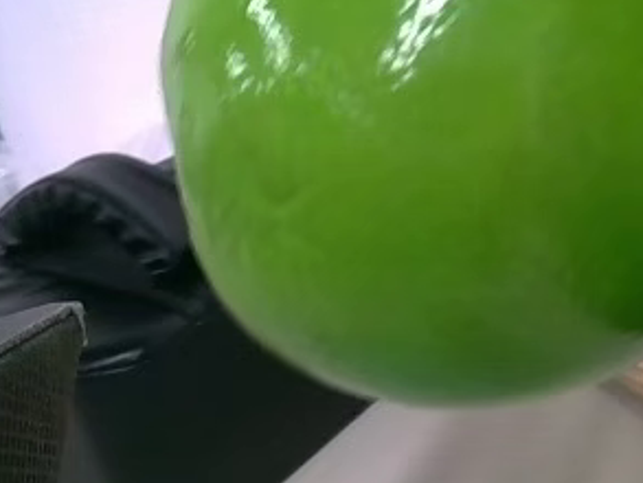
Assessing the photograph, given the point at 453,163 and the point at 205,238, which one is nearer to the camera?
the point at 453,163

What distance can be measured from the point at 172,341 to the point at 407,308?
10.67 inches

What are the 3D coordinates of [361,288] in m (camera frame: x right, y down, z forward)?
(0.004, 0.005, 0.090)

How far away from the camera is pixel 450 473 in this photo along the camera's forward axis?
1.234ft

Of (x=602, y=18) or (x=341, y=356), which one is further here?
(x=341, y=356)

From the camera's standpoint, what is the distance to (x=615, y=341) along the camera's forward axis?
0.095m

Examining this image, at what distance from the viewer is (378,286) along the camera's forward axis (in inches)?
3.47

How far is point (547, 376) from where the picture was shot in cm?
10.2

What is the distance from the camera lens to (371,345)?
0.323 feet

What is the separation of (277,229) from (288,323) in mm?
17

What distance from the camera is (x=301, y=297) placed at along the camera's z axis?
0.316ft

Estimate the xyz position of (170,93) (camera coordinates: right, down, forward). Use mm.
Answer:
(-17, -17, 99)

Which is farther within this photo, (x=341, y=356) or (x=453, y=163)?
(x=341, y=356)

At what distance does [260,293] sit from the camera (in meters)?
0.101

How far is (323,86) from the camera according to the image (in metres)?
0.082

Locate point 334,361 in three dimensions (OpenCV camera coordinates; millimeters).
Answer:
(1, 14, 103)

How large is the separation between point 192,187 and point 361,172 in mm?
24

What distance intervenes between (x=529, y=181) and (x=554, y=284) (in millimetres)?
12

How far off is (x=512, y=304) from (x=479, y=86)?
0.073 ft

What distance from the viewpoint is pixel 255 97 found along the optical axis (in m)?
0.086
